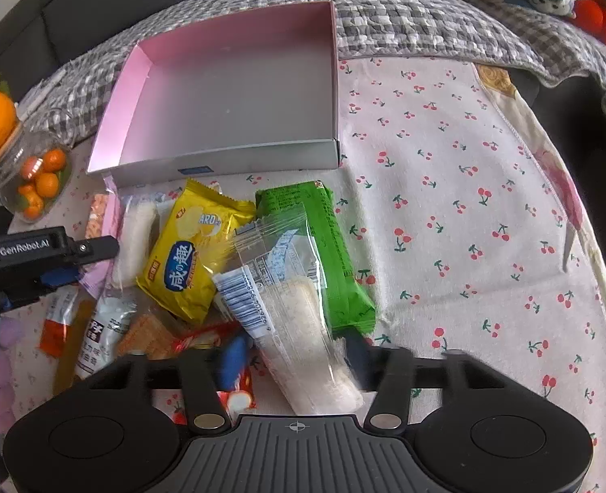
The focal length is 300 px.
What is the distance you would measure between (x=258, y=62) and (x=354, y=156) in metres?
0.166

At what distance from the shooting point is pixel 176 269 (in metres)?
0.186

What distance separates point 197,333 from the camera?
0.537 feet

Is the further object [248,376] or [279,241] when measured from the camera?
[248,376]

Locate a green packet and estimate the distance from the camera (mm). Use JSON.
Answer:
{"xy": [329, 247], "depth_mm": 164}

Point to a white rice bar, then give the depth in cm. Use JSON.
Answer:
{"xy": [298, 312], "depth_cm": 13.4}

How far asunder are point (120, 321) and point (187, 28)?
32.8 centimetres

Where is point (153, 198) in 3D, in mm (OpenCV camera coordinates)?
(-138, -46, 254)

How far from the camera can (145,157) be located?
11.12 inches

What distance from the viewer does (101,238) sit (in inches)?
7.06

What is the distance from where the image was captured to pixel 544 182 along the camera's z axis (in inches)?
8.29

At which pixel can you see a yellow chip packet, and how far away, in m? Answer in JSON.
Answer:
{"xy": [188, 256], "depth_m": 0.187}

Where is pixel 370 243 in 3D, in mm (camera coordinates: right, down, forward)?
(47, -2, 207)

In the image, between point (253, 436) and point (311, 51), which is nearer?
point (253, 436)

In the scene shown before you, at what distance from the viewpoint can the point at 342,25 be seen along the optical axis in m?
0.300

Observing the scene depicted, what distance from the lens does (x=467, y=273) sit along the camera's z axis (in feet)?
0.609

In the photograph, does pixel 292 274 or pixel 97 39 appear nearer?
pixel 292 274

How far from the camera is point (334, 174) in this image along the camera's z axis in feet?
0.796

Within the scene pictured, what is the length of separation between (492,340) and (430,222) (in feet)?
0.316

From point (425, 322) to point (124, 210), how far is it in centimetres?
26.1
